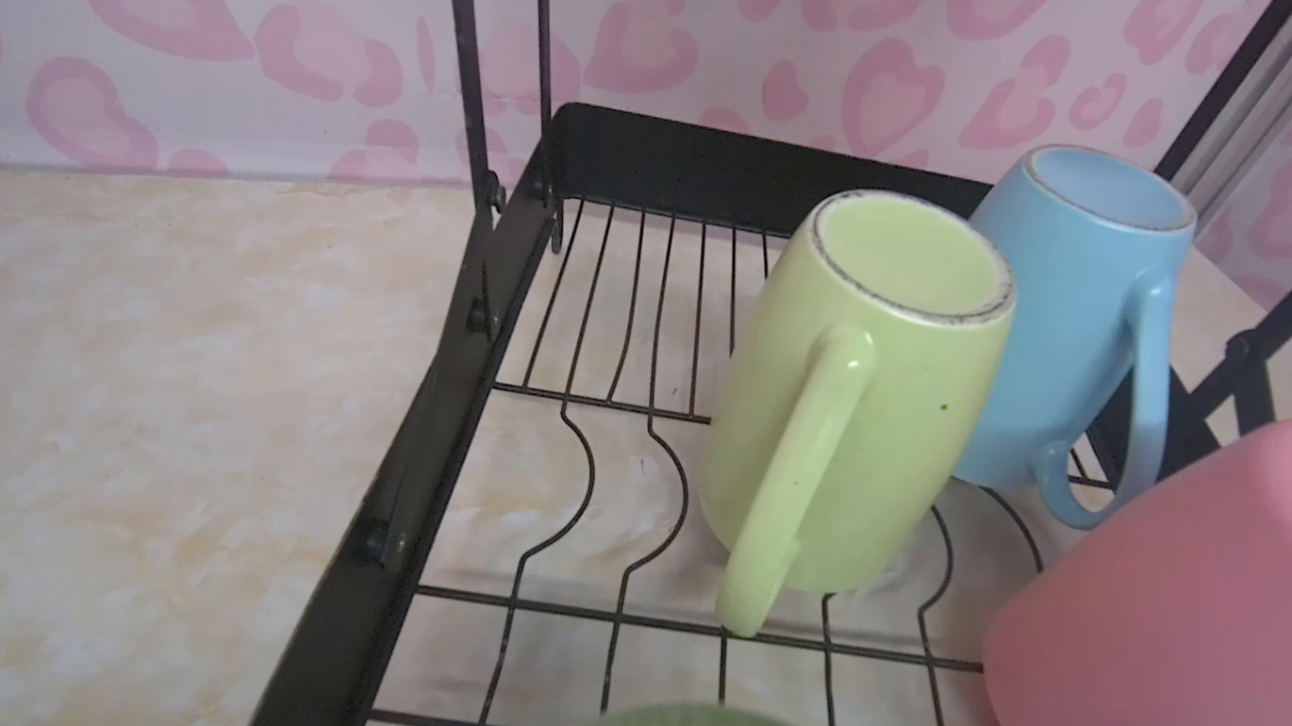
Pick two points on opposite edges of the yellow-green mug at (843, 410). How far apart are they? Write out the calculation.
True size: about 12.9 cm
Edge pixels: (736, 633), (941, 208)
Size in pixels = sqrt((941 - 736)^2 + (633 - 208)^2) = 472 px
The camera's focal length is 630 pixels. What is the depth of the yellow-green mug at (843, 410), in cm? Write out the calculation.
Distance = focal length * true size / size in pixels = 630 * 12.9 / 472 = 17.2 cm
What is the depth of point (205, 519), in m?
0.234
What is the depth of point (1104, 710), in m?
0.173
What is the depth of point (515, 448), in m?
0.249
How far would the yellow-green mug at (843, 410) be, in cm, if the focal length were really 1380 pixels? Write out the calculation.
Distance = focal length * true size / size in pixels = 1380 * 12.9 / 472 = 37.7 cm
